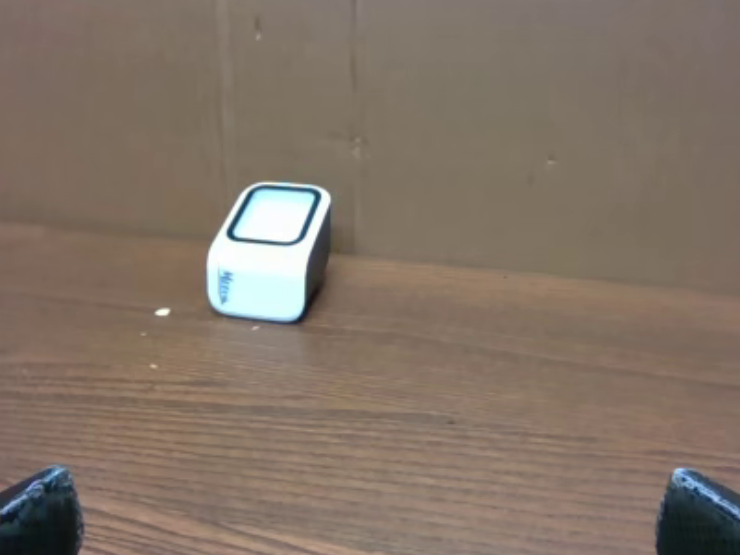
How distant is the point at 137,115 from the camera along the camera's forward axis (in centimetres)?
65.9

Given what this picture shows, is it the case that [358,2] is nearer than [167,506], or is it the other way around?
[167,506]

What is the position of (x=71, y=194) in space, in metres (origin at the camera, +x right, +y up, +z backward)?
(-0.362, 0.101, -0.720)

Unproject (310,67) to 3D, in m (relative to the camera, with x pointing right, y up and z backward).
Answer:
(-0.059, 0.210, -0.597)

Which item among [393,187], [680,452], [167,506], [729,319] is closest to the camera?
[167,506]

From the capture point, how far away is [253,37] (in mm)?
598

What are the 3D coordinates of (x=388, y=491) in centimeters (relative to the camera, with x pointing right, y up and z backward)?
(1.1, -12.4, -34.5)

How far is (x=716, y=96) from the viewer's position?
53.0cm

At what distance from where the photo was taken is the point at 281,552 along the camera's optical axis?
30.6cm

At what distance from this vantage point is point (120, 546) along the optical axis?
307 millimetres

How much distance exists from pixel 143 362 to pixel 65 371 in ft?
0.184

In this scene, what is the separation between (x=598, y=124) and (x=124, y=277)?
19.10 inches

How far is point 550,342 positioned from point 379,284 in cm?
17.8

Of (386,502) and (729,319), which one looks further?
(729,319)

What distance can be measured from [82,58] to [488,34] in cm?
43.3

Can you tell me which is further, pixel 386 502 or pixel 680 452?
pixel 680 452

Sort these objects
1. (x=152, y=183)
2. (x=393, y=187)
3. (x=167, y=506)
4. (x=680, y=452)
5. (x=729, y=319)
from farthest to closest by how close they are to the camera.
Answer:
1. (x=152, y=183)
2. (x=393, y=187)
3. (x=729, y=319)
4. (x=680, y=452)
5. (x=167, y=506)

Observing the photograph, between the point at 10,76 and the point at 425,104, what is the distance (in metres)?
0.476

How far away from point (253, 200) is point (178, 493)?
0.972ft

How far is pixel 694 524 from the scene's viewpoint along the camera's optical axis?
8.5cm

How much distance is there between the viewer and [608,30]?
52.8cm

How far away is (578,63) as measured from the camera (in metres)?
0.544

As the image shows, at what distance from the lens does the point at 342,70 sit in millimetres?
592
